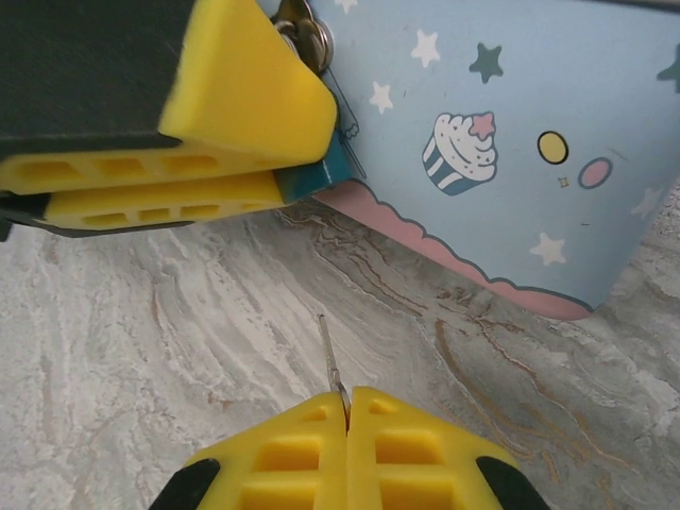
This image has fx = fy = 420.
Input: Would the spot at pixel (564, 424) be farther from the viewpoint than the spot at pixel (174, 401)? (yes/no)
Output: No.
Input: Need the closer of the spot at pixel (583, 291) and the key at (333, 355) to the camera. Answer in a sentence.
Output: In the comparison between the spot at pixel (583, 291) and the key at (333, 355), the closer to the camera is the spot at pixel (583, 291).
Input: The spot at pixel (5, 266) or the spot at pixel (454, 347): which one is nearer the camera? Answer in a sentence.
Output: In the depth comparison of the spot at pixel (5, 266) and the spot at pixel (454, 347), the closer one is the spot at pixel (454, 347).
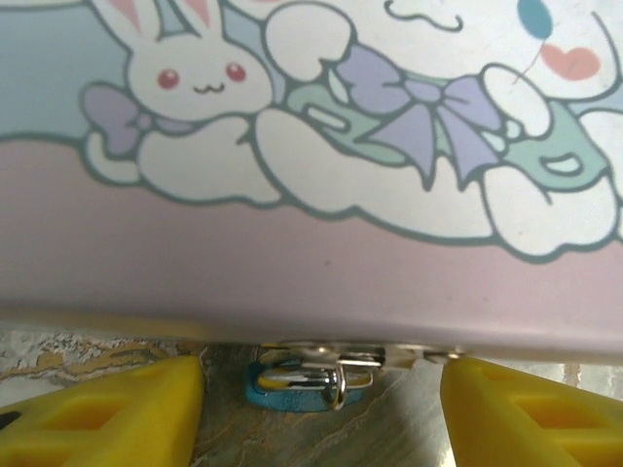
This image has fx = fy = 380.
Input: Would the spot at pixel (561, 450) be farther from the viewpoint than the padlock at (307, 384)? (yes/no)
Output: No.
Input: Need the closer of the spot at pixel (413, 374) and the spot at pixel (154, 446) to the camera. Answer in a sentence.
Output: In the comparison between the spot at pixel (413, 374) and the spot at pixel (154, 446), the closer to the camera is the spot at pixel (154, 446).
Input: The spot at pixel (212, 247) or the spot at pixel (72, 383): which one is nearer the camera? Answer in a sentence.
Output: In the depth comparison of the spot at pixel (212, 247) and the spot at pixel (72, 383), the closer one is the spot at pixel (212, 247).
